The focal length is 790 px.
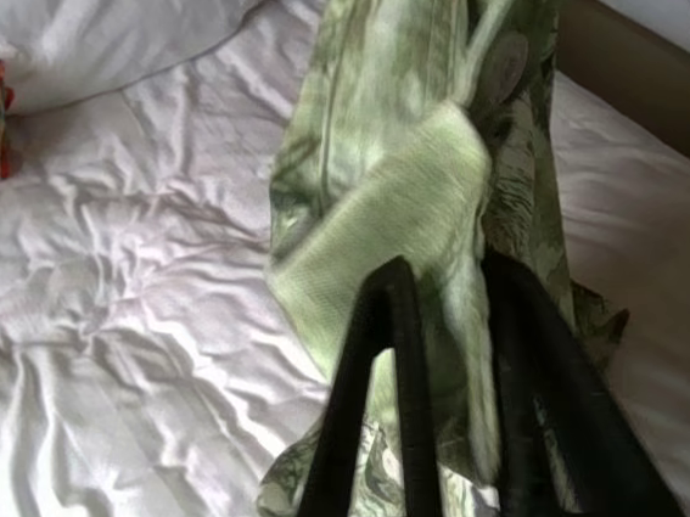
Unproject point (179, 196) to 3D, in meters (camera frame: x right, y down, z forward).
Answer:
(-0.167, -0.061, 0.806)

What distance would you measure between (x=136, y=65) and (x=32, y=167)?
0.17 meters

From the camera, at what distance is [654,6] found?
144.0cm

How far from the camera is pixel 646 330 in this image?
2.171 ft

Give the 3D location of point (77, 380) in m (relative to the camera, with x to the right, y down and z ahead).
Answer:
(-0.221, 0.101, 0.649)

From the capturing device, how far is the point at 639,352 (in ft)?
2.12

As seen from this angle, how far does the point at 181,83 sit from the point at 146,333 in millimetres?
370

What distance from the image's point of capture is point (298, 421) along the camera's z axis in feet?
2.04

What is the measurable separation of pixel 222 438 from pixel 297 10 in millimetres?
624

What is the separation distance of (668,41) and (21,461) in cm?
133.1

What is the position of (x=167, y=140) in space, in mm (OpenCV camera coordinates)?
(-192, -126, 868)

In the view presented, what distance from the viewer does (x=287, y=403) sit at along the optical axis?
0.63 meters

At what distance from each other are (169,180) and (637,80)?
3.677 ft

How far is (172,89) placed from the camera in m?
0.93

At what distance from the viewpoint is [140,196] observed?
2.656 feet

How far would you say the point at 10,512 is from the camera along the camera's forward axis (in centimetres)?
56.8

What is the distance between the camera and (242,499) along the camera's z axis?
22.64 inches

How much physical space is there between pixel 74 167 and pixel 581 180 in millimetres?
527
